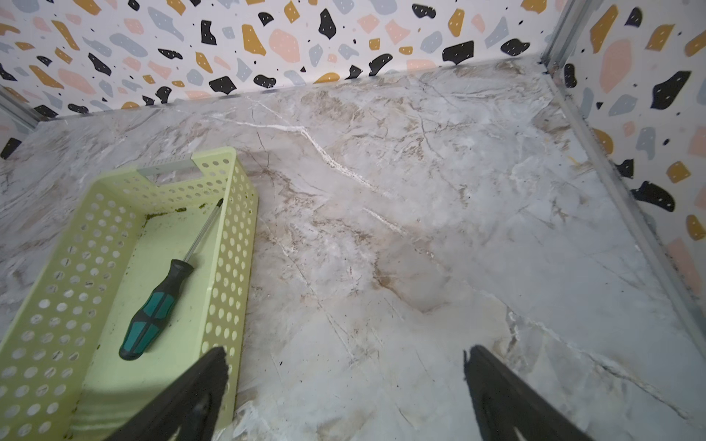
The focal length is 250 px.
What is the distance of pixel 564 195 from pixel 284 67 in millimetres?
519

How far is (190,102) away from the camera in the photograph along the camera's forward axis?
21.71 inches

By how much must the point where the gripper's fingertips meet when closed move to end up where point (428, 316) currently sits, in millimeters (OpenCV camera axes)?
(86, 48, 167)

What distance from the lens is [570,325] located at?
0.773ft

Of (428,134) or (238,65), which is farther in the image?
(238,65)

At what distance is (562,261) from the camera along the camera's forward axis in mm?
263

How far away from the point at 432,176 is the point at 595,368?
240 mm

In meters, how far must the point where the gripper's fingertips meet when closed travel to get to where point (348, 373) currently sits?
0.18

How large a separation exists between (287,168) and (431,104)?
25.8 cm

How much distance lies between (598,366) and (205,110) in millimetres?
688

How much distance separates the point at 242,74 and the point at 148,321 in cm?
46.7

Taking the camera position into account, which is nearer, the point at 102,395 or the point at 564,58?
the point at 102,395

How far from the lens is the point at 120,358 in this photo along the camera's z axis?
0.29 metres

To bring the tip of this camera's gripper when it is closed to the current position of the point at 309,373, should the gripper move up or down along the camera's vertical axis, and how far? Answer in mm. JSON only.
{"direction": "down", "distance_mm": 100}

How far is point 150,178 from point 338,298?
300 millimetres

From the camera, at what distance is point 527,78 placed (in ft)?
1.32

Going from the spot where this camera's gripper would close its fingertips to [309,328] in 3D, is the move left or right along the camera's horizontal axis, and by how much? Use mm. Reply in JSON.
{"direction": "left", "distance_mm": 42}

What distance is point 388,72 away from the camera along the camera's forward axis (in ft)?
1.65

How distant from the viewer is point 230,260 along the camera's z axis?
0.27 metres

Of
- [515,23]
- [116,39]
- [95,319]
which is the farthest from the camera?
[116,39]

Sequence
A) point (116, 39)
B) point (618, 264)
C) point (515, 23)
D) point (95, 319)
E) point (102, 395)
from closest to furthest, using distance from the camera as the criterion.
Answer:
1. point (618, 264)
2. point (102, 395)
3. point (95, 319)
4. point (515, 23)
5. point (116, 39)

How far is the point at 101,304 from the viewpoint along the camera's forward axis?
31.7cm

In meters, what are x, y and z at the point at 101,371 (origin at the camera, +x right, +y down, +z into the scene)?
(-0.289, 0.169, 0.290)

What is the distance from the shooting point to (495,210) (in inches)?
11.96

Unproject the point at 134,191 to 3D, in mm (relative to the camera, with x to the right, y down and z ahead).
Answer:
(-305, -35, 354)

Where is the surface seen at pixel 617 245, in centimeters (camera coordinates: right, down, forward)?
(28.5, 2.8, 26.1)

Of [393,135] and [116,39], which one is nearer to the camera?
[393,135]
